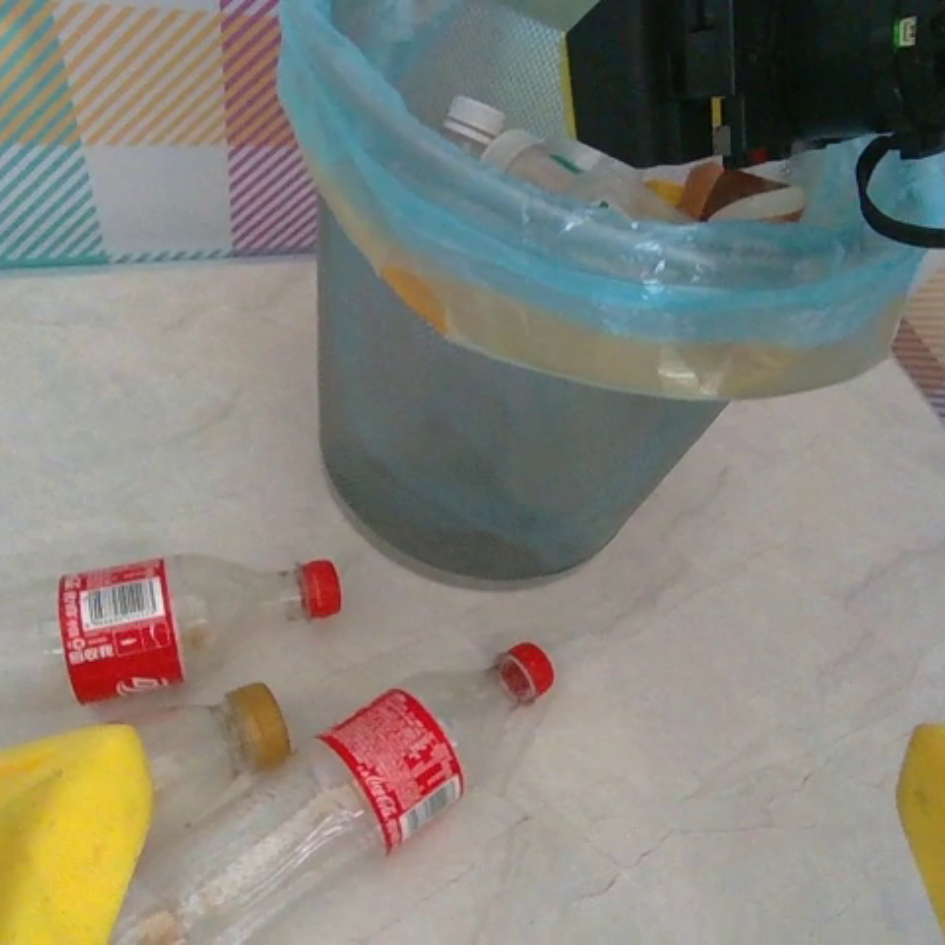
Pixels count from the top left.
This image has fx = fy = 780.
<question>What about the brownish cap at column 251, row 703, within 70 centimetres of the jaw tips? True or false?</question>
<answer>True.</answer>
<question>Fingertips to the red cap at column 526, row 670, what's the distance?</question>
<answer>I'd put it at 0.330 metres.</answer>
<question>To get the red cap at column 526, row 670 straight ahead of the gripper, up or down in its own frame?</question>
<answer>In the tool frame, the vertical direction toward the red cap at column 526, row 670 is down.</answer>
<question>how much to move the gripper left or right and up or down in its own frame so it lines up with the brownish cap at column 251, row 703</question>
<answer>Move the gripper 0.125 metres to the left and 0.181 metres down.</answer>
